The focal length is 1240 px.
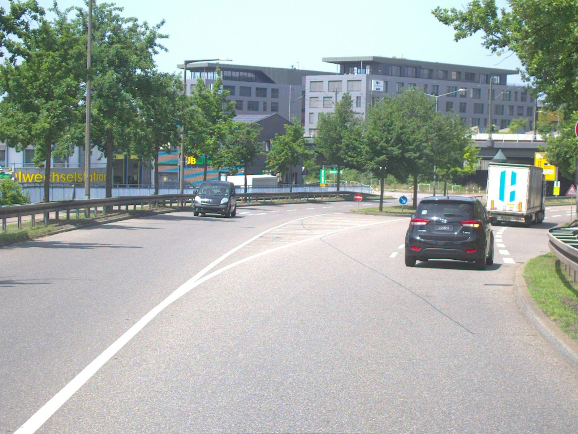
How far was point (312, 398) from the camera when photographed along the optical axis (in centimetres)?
938

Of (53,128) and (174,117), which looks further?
(174,117)

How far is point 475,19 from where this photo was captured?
92.7 feet

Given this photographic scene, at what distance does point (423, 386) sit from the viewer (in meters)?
9.93

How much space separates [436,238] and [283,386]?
55.1 feet

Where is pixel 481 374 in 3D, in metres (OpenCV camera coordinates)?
(1.67, 1.36, 10.80)

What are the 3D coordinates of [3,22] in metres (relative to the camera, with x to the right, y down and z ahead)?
(-6.36, -4.30, 27.50)

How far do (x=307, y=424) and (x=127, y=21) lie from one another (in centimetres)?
4736

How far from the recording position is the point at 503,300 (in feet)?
61.8

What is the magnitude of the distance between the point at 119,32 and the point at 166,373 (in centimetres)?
4430

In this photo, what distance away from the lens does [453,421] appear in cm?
856

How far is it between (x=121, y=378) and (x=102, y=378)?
189 millimetres

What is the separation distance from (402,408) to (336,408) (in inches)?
18.6

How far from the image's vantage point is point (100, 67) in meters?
45.8

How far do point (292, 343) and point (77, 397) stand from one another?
3.76 m

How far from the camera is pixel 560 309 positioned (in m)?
15.4

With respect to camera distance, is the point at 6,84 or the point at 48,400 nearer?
the point at 48,400

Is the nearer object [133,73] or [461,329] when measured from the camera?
[461,329]

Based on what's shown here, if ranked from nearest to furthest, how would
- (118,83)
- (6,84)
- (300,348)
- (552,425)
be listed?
(552,425), (300,348), (6,84), (118,83)

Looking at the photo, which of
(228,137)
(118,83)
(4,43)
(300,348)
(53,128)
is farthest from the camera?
(228,137)

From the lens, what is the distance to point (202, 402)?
901cm

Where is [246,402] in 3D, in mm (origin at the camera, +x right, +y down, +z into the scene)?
(-304, 1333, 8964)

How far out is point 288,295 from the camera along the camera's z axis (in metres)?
18.2
